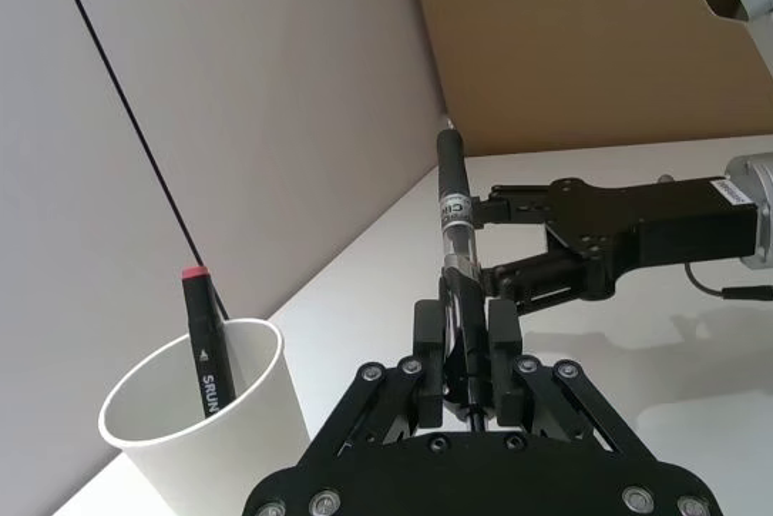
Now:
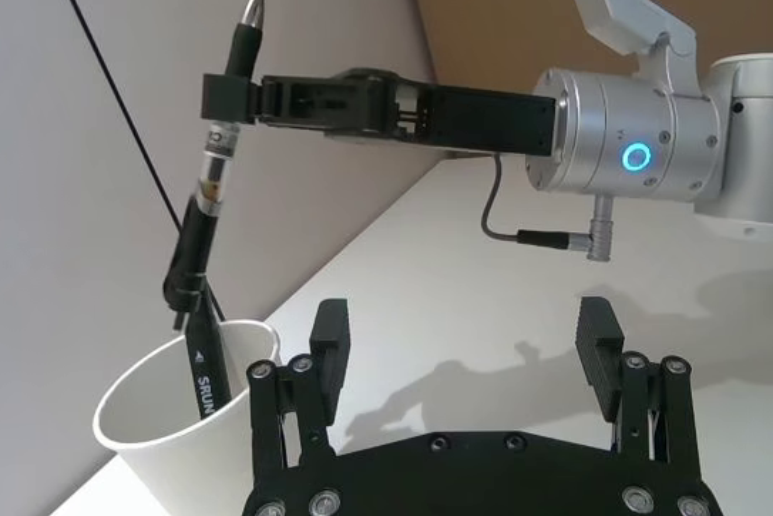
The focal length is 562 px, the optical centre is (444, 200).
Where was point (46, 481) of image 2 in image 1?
[51, 478]
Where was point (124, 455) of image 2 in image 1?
[129, 453]
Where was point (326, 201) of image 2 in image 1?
[329, 200]
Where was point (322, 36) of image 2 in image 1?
[325, 35]
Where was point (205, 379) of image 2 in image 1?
[210, 378]
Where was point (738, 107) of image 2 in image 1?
moved
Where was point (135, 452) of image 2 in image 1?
[141, 450]
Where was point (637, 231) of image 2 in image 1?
hidden
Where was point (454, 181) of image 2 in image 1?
hidden
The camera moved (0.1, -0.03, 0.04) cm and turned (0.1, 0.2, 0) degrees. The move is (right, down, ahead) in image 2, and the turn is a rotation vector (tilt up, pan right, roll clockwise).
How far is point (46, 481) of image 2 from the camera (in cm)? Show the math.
Match in image 1: (51, 478)
Lens distortion: small
Corrected for the turn = (51, 478) rotated by (-0.1, -0.2, 0) degrees = (48, 480)
Shift in x = 48 - 46 = 2 px, too small to triangulate
Depth by eye ≈ 37.4 cm
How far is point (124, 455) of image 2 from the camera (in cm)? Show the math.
Match in image 1: (129, 453)
Lens distortion: small
Corrected for the turn = (129, 453) rotated by (-0.1, -0.2, 0) degrees = (126, 455)
Shift in x = 126 - 124 = 2 px, too small to triangulate
Depth by eye ≈ 23.8 cm
